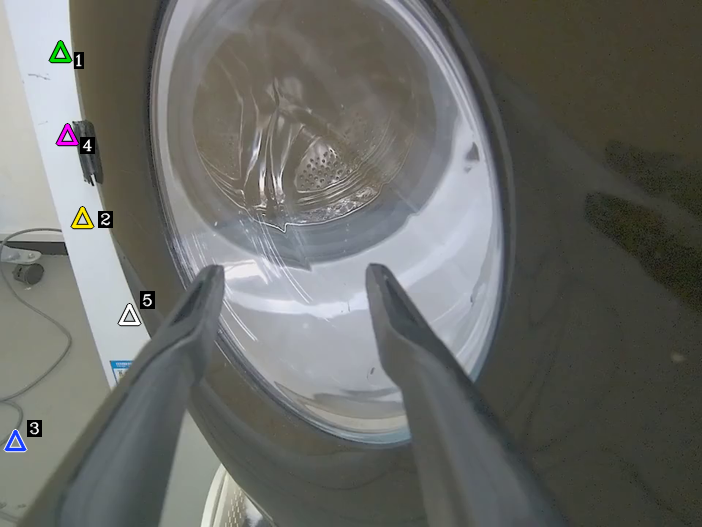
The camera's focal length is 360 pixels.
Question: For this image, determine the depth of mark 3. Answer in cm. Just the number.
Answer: 50.3

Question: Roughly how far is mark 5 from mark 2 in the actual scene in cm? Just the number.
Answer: 15.5

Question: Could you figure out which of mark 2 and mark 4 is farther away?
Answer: mark 2

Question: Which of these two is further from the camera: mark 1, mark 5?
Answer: mark 5

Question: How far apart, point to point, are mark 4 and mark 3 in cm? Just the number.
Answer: 53.5

